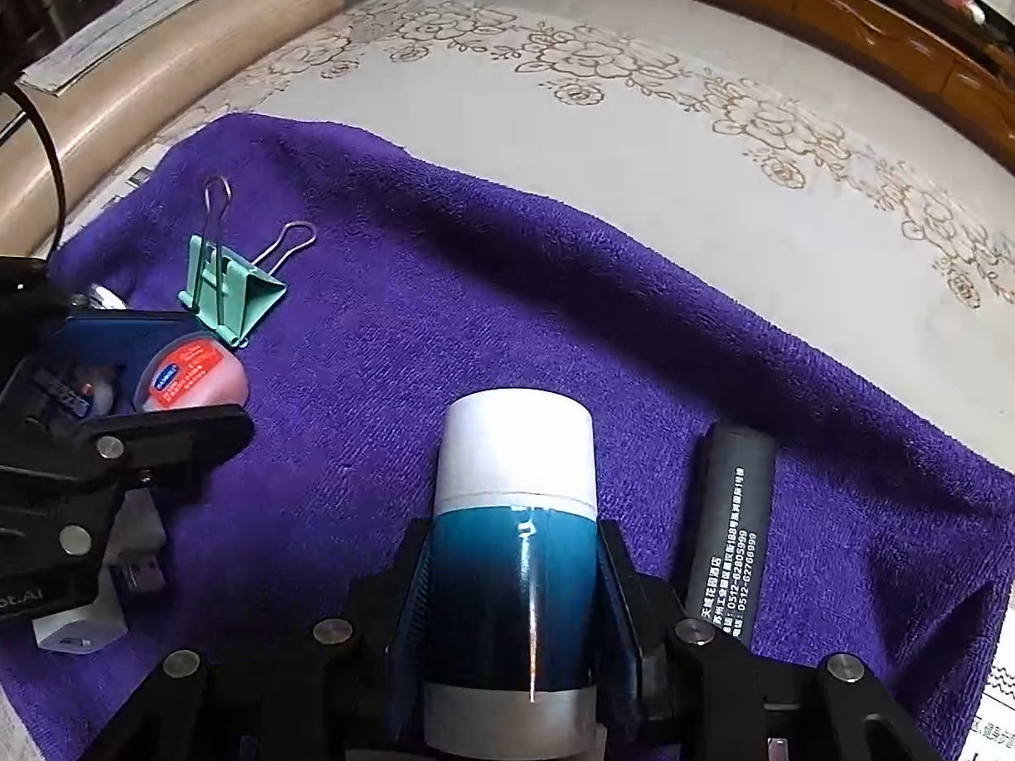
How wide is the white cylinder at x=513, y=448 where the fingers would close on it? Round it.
about 3cm
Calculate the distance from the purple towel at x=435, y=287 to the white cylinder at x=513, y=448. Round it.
about 8cm
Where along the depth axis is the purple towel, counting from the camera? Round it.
about 16cm
